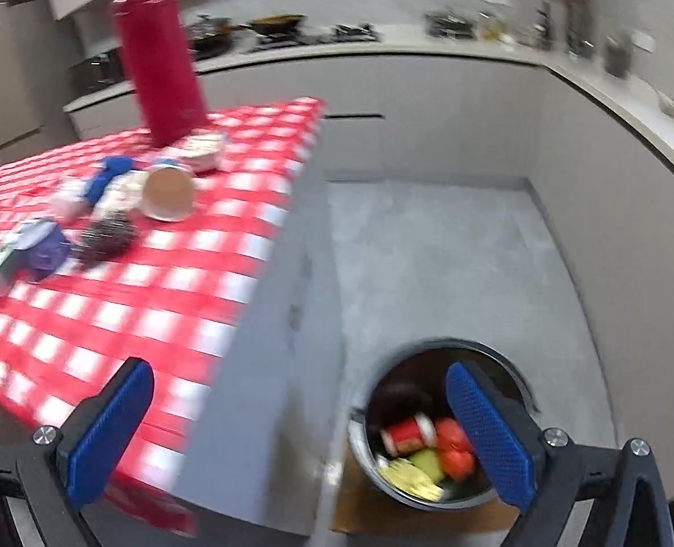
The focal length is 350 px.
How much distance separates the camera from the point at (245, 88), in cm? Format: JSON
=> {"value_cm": 161.0}
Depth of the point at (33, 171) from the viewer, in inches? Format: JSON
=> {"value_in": 25.3}
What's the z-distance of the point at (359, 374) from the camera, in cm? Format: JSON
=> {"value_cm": 116.2}
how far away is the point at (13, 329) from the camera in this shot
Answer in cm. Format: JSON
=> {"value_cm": 26.5}
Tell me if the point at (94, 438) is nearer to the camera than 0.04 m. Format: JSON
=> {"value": false}
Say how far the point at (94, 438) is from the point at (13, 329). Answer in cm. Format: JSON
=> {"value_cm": 36.4}
